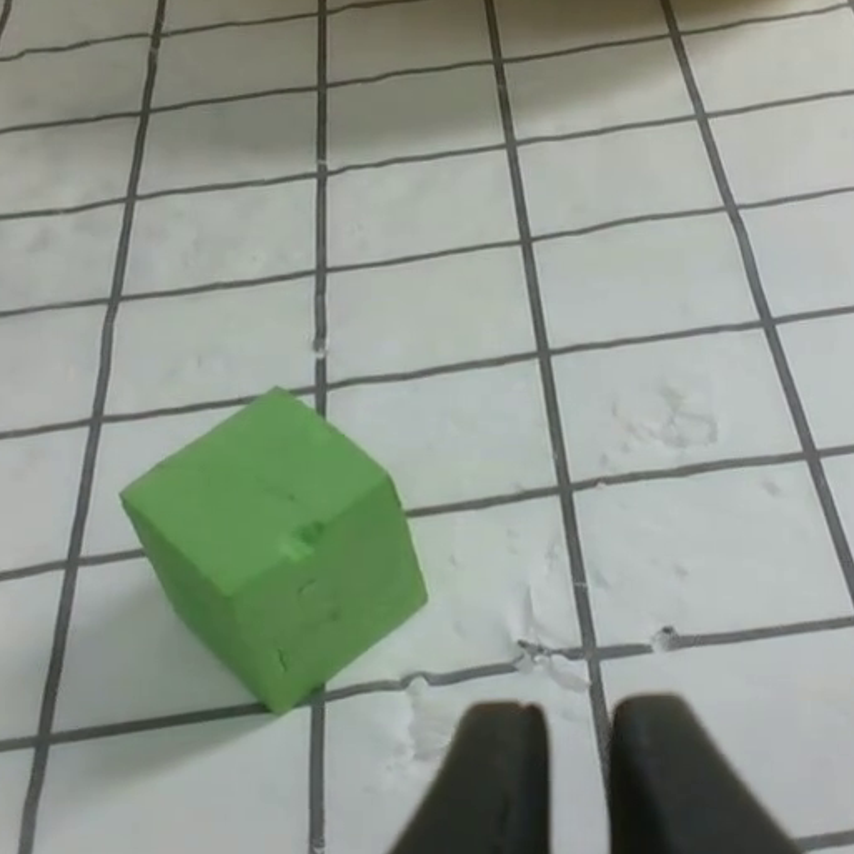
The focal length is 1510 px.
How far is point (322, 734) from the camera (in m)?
0.261
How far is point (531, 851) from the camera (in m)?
0.103
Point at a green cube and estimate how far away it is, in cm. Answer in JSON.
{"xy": [273, 546], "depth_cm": 24.6}
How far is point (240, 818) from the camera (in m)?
0.252
